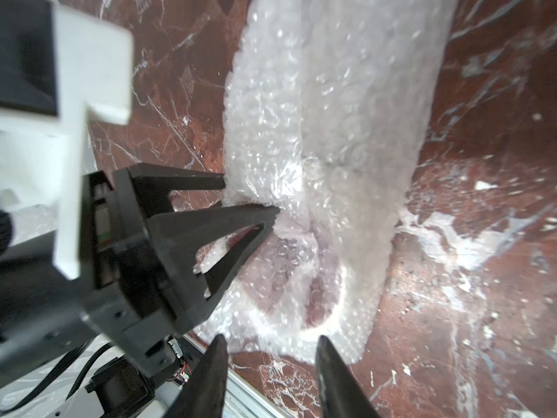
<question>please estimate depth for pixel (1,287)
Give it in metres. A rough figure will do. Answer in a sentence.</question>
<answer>The distance between the lens and pixel (1,287) is 0.09 metres.</answer>
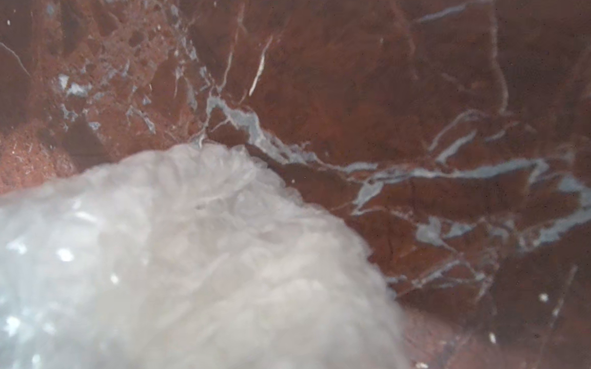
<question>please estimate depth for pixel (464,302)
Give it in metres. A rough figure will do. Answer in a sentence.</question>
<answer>The distance between the lens and pixel (464,302) is 0.13 metres.</answer>
